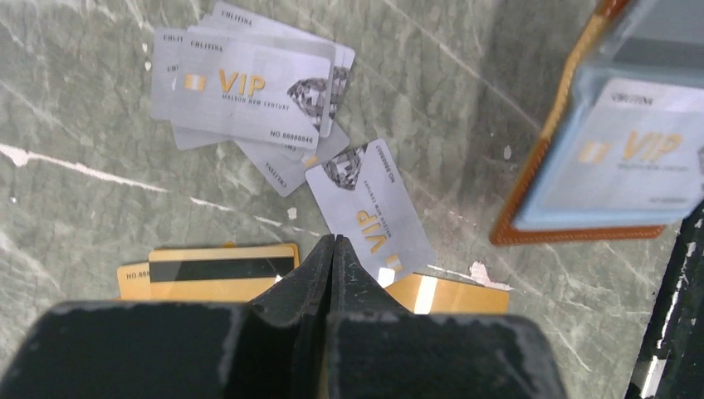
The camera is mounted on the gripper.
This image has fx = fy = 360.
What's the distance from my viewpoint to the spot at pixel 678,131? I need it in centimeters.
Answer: Maybe 13.5cm.
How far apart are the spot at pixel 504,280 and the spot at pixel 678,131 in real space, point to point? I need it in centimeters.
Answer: I get 13.0cm.
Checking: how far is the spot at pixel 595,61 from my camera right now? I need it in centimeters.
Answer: That's 11.7cm.
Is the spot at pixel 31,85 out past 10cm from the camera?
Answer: yes
